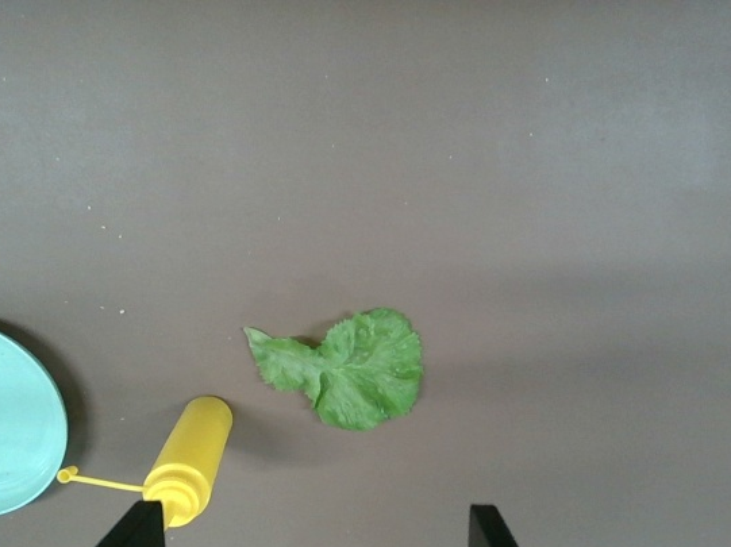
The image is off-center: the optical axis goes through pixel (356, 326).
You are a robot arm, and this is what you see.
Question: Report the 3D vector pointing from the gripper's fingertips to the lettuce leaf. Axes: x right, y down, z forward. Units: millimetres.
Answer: 15, -11, 325

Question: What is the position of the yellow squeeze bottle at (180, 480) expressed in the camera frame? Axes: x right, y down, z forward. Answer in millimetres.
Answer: -125, 110, 371

